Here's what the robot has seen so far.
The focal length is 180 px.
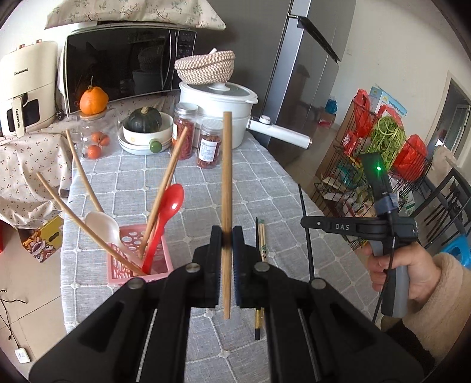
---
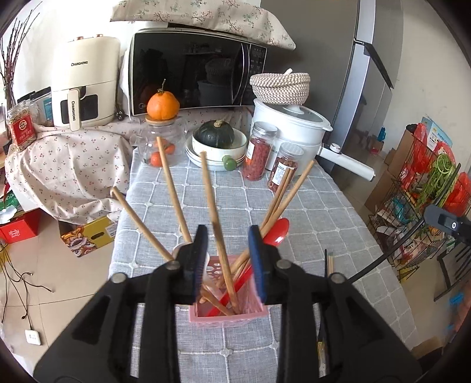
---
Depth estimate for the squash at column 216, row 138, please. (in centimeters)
~44.3 cm
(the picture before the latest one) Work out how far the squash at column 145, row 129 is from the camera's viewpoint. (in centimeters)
~41.5 cm
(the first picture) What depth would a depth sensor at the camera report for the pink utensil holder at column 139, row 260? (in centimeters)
~20.1 cm
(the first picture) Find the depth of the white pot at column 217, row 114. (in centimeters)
~43.7 cm
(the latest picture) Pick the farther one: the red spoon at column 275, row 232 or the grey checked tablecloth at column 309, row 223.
The grey checked tablecloth
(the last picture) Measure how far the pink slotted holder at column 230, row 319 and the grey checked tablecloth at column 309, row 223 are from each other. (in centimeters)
~30.6 cm
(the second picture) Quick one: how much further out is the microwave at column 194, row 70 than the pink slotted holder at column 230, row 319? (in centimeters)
~30.7 cm
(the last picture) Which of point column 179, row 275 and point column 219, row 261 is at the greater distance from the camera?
Point column 219, row 261
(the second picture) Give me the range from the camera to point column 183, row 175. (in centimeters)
~44.3 cm
